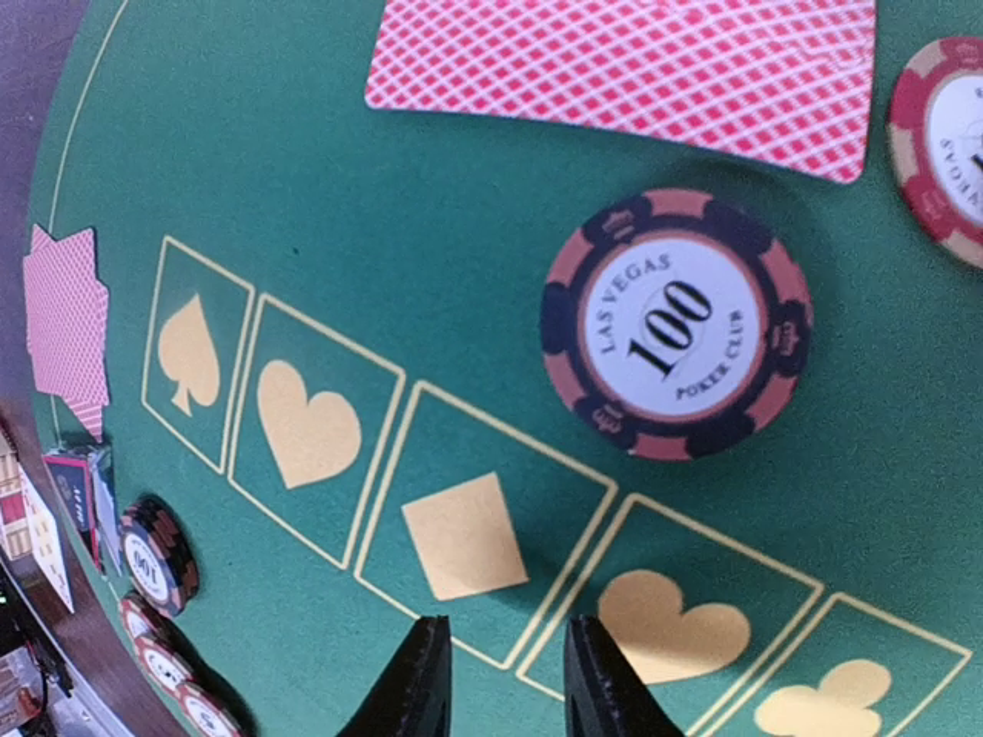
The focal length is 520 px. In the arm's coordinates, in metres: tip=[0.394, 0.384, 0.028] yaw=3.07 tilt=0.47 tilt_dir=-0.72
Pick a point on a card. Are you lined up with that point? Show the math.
Card: at (765, 80)
Spot straight below the gripper: (524, 618)
Error right in the image ~ 0.044 m
Error up in the image ~ 0.100 m
Image right, in the arm's axes = (cos(yaw), sin(yaw)) = (cos(3.07), sin(3.07)) = (-0.997, 0.072)
Image up, in the arm's axes = (-sin(yaw), cos(yaw)) = (-0.072, -0.997)
Move = error right * image right + error up * image up = 0.044 * (-0.997, 0.072) + 0.100 * (-0.072, -0.997) = (-0.051, -0.097) m
Target = tip + move = (0.394, 0.384) + (-0.051, -0.097) = (0.343, 0.287) m
Length of the move = sqrt((-0.051)**2 + (-0.097)**2) = 0.110 m
Lined up (within 0.02 m)? 0.110 >= 0.02, so no
